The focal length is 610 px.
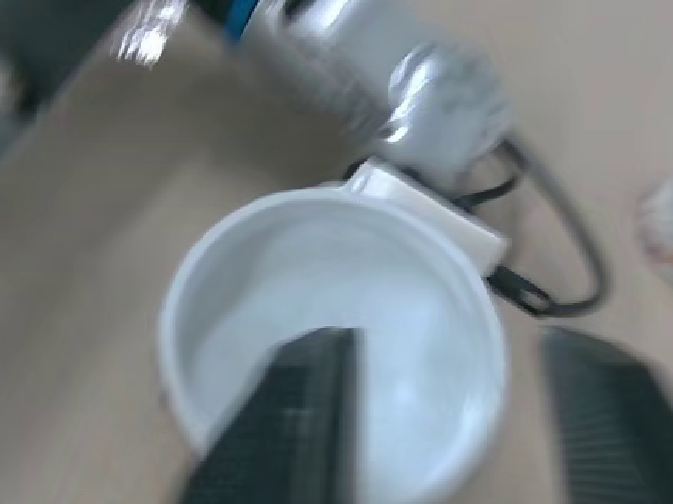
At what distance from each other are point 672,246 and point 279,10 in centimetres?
23.5

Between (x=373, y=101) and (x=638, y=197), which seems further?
(x=638, y=197)

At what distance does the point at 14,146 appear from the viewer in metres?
0.288

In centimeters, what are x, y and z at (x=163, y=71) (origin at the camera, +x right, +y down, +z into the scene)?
(-8.6, -9.0, 31.8)

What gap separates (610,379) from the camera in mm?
74

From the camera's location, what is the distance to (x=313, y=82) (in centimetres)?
25.8

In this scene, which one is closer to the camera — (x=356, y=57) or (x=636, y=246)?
(x=356, y=57)

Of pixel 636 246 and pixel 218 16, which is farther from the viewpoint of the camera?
pixel 636 246

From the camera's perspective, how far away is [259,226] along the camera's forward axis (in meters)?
0.133

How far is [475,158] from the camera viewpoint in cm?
24.8

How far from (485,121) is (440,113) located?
0.020 meters

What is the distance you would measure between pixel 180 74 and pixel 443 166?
15.3 centimetres

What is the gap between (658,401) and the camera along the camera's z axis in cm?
7.0

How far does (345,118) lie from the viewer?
0.265 meters

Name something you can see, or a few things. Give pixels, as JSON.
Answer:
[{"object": "white lid", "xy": [416, 342]}]

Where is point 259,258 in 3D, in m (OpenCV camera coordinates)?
(-0.017, 0.002, 0.136)

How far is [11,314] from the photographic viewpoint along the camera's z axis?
10.02 inches

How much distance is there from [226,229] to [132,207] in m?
0.169
